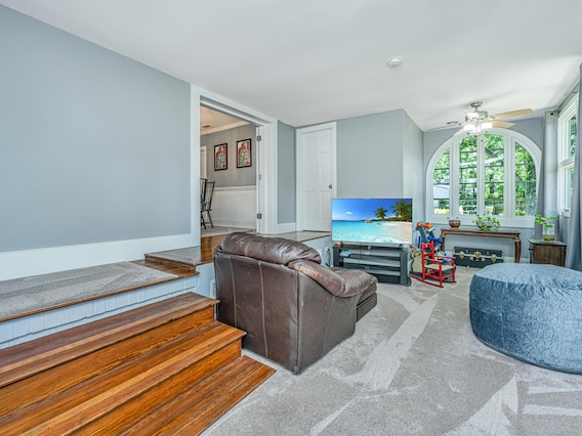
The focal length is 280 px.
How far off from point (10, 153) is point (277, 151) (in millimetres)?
3314

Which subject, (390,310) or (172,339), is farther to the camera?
(390,310)

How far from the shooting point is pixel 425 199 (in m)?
5.68

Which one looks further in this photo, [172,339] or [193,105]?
[193,105]

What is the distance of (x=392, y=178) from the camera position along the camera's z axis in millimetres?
4342

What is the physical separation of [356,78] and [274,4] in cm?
148

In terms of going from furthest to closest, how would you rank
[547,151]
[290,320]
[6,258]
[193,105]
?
1. [547,151]
2. [193,105]
3. [6,258]
4. [290,320]

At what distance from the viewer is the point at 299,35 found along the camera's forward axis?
2417 mm

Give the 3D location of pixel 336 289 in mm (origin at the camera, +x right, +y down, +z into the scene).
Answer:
(310, 481, 1875)

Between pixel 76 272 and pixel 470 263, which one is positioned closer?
pixel 76 272

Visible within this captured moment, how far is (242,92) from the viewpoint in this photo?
366 centimetres

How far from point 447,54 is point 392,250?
233cm

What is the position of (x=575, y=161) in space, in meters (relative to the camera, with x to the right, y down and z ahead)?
(3.22, -0.64, 3.10)

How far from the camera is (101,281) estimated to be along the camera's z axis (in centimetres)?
215

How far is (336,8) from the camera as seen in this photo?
82.1 inches

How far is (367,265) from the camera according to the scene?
396cm

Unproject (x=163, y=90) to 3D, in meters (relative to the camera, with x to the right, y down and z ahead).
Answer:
(-1.43, -1.43, 3.15)

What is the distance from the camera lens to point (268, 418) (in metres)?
1.44

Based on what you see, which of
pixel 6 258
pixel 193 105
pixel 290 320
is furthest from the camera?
pixel 193 105

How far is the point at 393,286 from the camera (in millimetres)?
3711

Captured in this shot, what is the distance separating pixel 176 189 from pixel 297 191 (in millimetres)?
2479

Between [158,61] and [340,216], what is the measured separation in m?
2.92

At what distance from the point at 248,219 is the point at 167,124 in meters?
2.82
